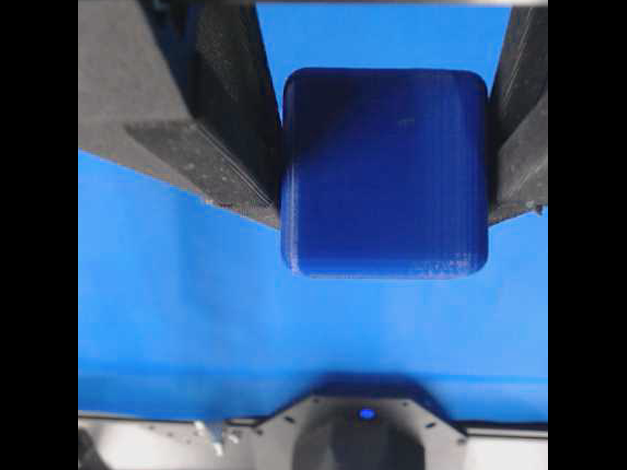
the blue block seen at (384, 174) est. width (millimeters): 42
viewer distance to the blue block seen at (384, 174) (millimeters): 140
